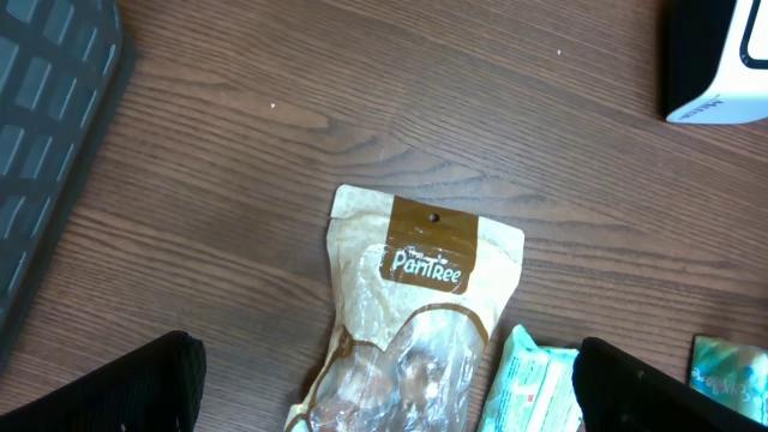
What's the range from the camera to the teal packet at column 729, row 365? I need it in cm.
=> Depth: 30.7 centimetres.
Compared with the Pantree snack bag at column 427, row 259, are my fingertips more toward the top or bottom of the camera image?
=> The fingertips are nearer the bottom of the camera image than the Pantree snack bag at column 427, row 259.
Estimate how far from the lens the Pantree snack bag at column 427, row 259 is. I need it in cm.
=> Roughly 28.2 centimetres from the viewpoint.
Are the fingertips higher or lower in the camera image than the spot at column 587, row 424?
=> In the camera image, the fingertips appear higher than the spot at column 587, row 424.
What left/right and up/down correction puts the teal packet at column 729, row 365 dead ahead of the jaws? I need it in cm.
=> 27.3 centimetres right and 16.9 centimetres down.
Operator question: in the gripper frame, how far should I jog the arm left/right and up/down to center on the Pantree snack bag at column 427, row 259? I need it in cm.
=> The sideways and vertical offset from the gripper's axis to the Pantree snack bag at column 427, row 259 is 3.1 centimetres right and 8.0 centimetres down.
